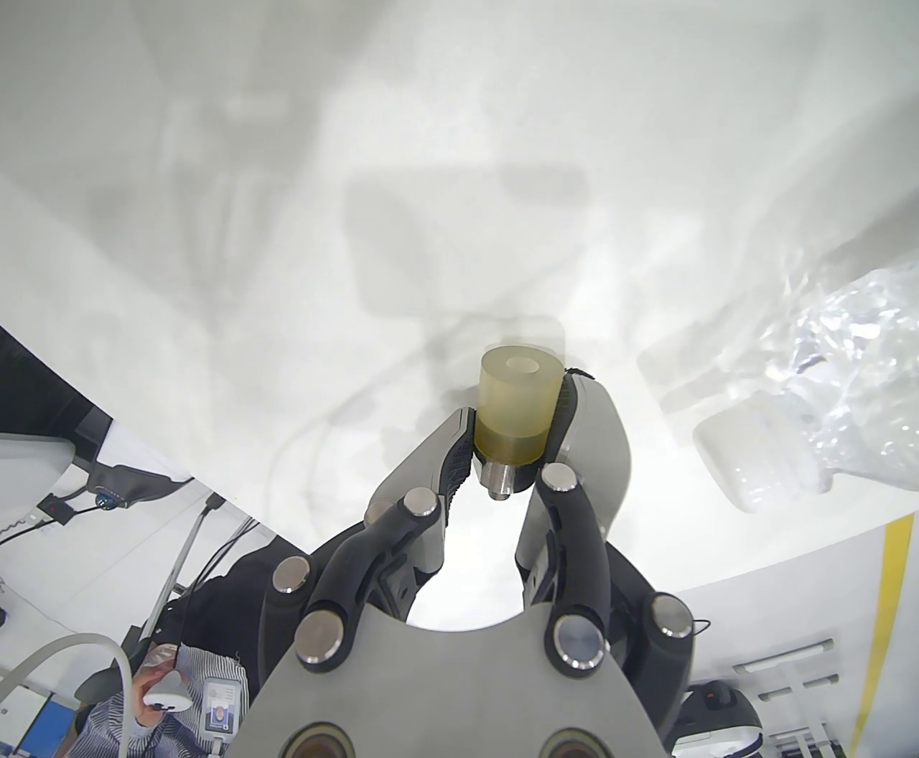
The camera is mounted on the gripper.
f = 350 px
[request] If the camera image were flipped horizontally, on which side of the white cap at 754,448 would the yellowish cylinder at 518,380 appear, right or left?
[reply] right
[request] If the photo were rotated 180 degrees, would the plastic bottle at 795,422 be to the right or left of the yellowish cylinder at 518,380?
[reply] left
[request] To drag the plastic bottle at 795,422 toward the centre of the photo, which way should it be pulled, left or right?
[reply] left
